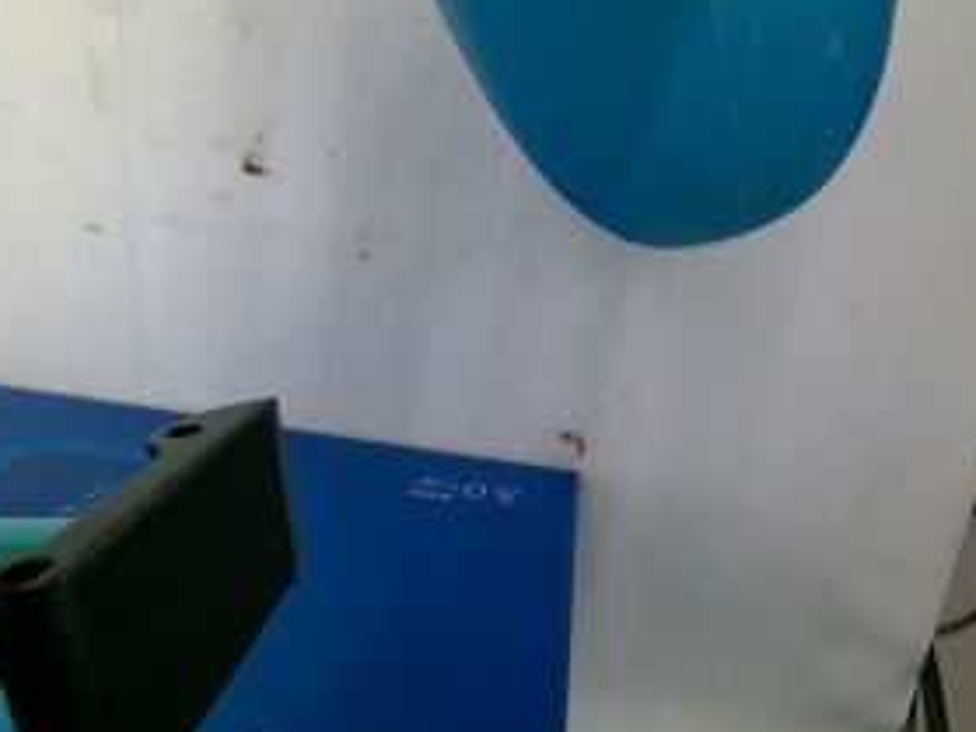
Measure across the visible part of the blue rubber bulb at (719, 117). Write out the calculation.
Real size ≈ 4.4 cm
Endpoints: (501, 117), (865, 117)
Apparent size = 865 − 501 = 364 px
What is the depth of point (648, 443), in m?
0.266
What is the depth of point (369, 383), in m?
0.260
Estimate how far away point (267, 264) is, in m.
0.250
